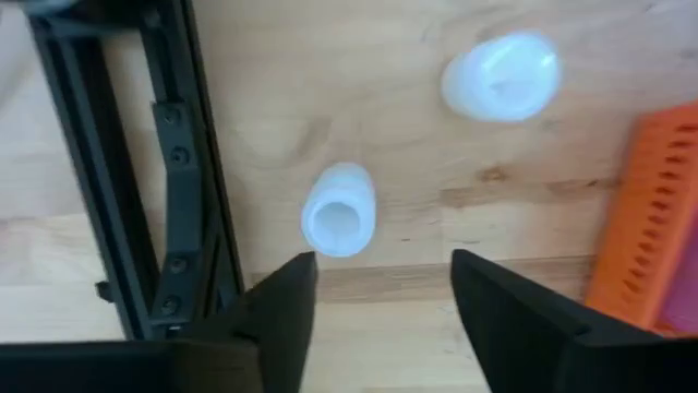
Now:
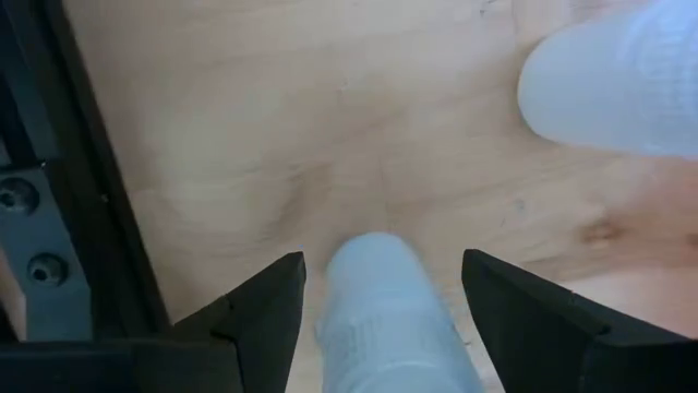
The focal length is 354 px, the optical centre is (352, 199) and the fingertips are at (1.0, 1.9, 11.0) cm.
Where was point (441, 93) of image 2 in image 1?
[396, 83]
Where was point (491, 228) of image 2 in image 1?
[422, 166]
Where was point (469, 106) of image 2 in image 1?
[412, 92]
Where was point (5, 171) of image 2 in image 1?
[168, 103]
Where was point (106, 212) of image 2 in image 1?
[205, 134]
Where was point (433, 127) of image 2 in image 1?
[391, 102]
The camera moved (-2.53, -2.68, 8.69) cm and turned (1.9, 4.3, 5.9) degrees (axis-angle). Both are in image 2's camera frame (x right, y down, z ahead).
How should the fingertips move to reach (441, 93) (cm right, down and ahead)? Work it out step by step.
In image 1: (396, 83)
Lens distortion: small
Corrected for the turn = (396, 83) rotated by (-1.9, -4.3, -5.9) degrees = (358, 94)
Disparity in x = 358 - 441 = -83 px
Pixels from centre = 358 - 352 = 6 px
Depth = (focal length * move right - pixels from centre * move ahead) / disparity = (354 * (-2.53) - 6 * 8.69) / (-83) = (-895.62 - 52.14) / (-83) = -947.76 / (-83) = 11.4 cm
Right of the camera = (x - centre x) * depth / focal length = (441 - 352) * 11.4 / 354 = 2.9 cm
Down from the camera = (y - centre y) * depth / focal length = (93 - 199) * 11.4 / 354 = -3.4 cm
Offset = (right, down, depth) - fingertips = (2.9, -3.4, 11.4) - (1.0, 1.9, 11.0) = (1.9, -5.3, 0.4) cm
Between the fingers? no
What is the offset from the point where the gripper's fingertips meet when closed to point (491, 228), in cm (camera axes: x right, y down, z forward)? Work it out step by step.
In image 1: (422, 166)
Lens distortion: small
Corrected for the turn = (422, 166) rotated by (-1.9, -4.3, -5.9) degrees = (392, 173)
Disparity in x = 392 - 491 = -99 px
Pixels from centre = 392 - 352 = 40 px
Depth = (focal length * move right - pixels from centre * move ahead) / disparity = (354 * (-2.53) - 40 * 8.69) / (-99) = (-895.62 - 347.6) / (-99) = -1243.22 / (-99) = 12.6 cm
Right of the camera = (x - centre x) * depth / focal length = (491 - 352) * 12.6 / 354 = 4.9 cm
Down from the camera = (y - centre y) * depth / focal length = (228 - 199) * 12.6 / 354 = 1.0 cm
Offset = (right, down, depth) - fingertips = (4.9, 1.0, 12.6) - (1.0, 1.9, 11.0) = (3.9, -0.9, 1.6) cm
Between the fingers? no
